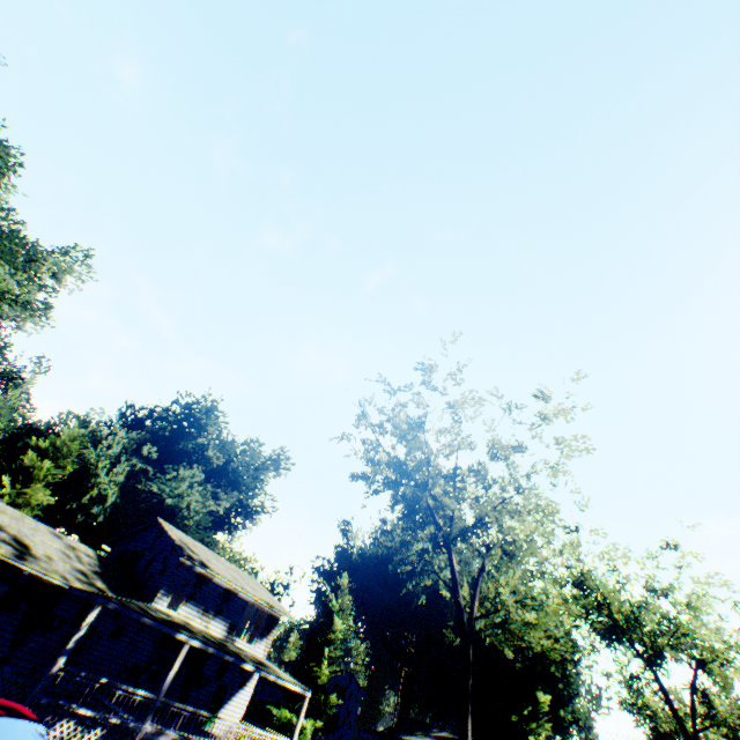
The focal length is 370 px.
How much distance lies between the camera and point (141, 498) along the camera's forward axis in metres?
40.5

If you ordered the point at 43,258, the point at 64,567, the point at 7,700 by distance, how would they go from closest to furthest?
the point at 7,700 → the point at 64,567 → the point at 43,258

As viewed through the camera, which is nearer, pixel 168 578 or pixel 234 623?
pixel 168 578

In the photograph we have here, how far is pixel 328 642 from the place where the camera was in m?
48.2

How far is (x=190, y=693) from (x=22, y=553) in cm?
1320

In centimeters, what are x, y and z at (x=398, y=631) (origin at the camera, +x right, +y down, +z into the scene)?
(455, 4207, 5944)

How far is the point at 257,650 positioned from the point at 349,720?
52.5m

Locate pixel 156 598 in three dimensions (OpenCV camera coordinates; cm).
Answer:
(-1274, 1364, 2209)

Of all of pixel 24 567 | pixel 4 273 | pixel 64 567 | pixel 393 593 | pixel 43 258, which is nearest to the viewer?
pixel 24 567

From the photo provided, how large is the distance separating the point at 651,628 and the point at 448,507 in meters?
34.5

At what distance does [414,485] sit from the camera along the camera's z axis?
24.9 metres

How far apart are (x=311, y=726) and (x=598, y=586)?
113 ft

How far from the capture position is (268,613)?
2783 centimetres

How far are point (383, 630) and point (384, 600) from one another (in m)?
4.53

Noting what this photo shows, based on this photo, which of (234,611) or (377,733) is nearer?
(234,611)

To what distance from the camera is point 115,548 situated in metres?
29.0

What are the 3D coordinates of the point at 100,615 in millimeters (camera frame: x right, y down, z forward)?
(-14434, 13136, 19781)

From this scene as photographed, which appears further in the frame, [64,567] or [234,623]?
[234,623]

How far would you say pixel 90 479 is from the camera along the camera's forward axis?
119ft

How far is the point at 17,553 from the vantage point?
57.0 feet

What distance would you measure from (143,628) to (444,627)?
57436mm

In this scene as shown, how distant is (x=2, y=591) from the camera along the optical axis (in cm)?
1709

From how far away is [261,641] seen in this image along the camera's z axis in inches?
1062
